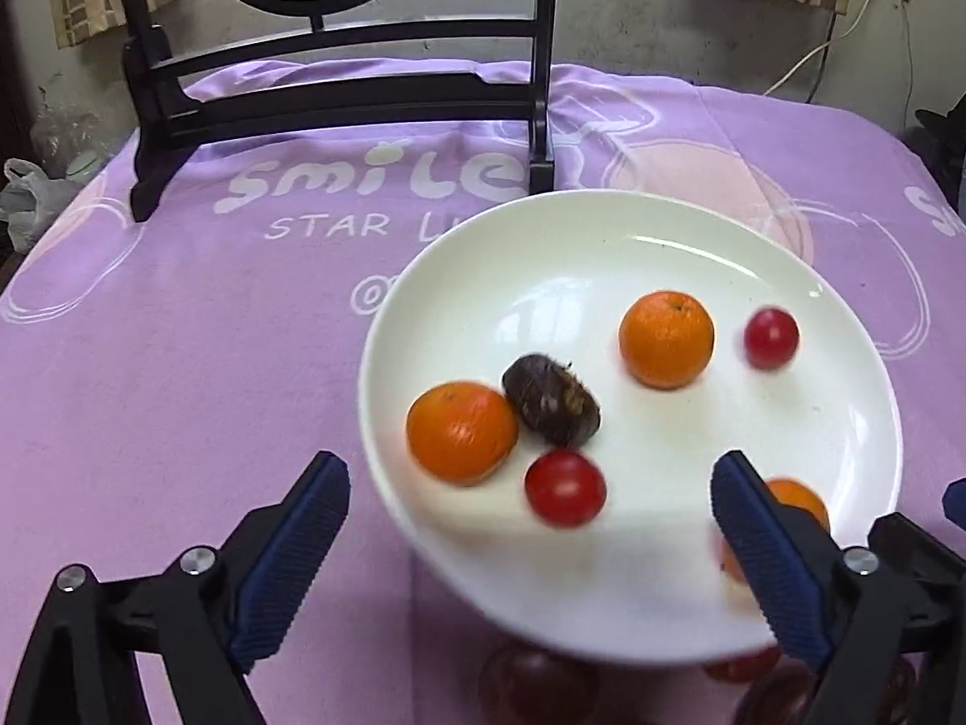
The width across the smooth orange fruit located at (664, 335) works out to 45 millimetres.
Checking the smooth orange fruit located at (664, 335) against the white plate located at (543, 272), the farther from the camera turns out to be the white plate.
The smooth orange fruit located at (664, 335) and the white plate located at (543, 272) are 87 millimetres apart.
